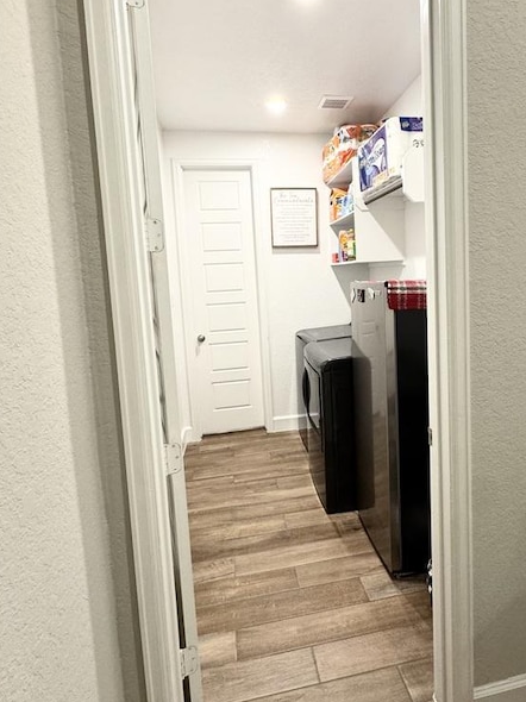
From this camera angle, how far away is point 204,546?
226 centimetres

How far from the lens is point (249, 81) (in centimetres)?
233

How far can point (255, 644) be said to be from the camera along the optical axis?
1654 mm

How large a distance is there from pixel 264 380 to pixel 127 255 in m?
2.69

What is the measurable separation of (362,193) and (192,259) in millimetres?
1584

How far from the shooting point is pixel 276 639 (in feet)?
5.44

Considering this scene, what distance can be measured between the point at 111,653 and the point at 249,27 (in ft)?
7.69

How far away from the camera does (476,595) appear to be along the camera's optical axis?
1184 millimetres

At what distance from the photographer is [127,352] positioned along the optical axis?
970 millimetres

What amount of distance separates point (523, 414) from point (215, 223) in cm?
283

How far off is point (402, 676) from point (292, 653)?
0.39m

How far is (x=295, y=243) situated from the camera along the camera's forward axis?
3358 millimetres

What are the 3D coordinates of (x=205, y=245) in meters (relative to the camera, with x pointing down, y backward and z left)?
(-0.90, -3.41, 0.46)

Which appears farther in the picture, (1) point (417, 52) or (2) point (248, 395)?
(2) point (248, 395)

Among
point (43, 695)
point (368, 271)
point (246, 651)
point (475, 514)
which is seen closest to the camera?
point (43, 695)

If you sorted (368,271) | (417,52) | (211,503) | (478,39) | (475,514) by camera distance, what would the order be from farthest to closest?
(368,271) → (211,503) → (417,52) → (475,514) → (478,39)

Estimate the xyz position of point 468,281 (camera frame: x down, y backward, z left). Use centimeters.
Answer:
(-18, -99, -53)

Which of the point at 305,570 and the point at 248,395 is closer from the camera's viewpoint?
the point at 305,570

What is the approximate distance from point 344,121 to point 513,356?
8.51ft

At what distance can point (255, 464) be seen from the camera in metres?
3.10

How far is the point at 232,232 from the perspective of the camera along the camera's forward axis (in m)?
3.40

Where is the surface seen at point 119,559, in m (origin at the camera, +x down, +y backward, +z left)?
(0.49, -1.08, 0.33)
